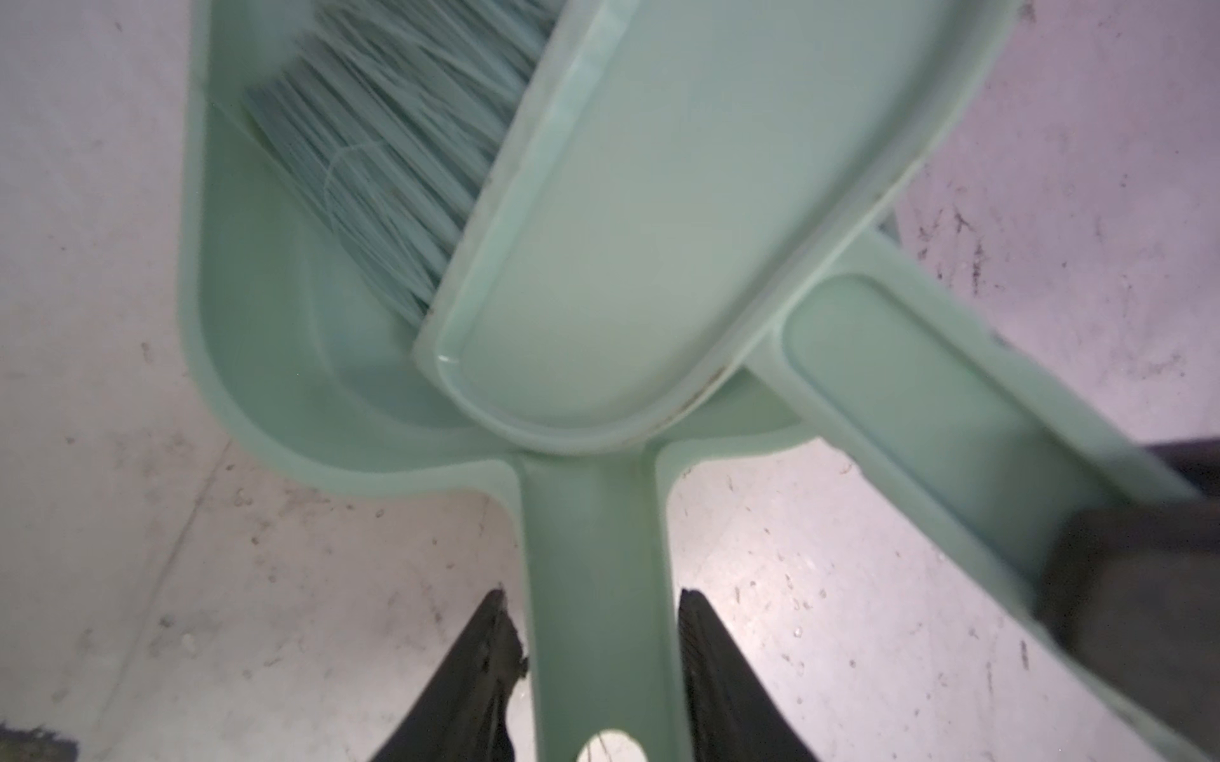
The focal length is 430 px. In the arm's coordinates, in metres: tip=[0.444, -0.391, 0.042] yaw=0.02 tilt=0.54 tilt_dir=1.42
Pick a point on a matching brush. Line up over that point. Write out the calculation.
Matching brush: at (628, 230)
Where the gripper would land: (595, 623)
Offset right in the picture ≈ 0.002 m
Offset up in the picture ≈ 0.071 m
Picture right, in the arm's axes = (cos(yaw), sin(yaw)) = (cos(0.02), sin(0.02)) = (1.000, 0.020)
Picture up, in the arm's axes = (-sin(yaw), cos(yaw)) = (-0.020, 1.000)
Move = offset right * picture right + offset up * picture up = 0.002 * (1.000, 0.020) + 0.071 * (-0.020, 1.000) = (0.001, 0.071) m
Target = tip + move = (0.444, -0.391) + (0.001, 0.071) = (0.445, -0.320) m
Length of the move = sqrt(0.001^2 + 0.071^2) = 0.071 m
Lined up before moving (within 0.02 m)? 0.071 >= 0.02, so no
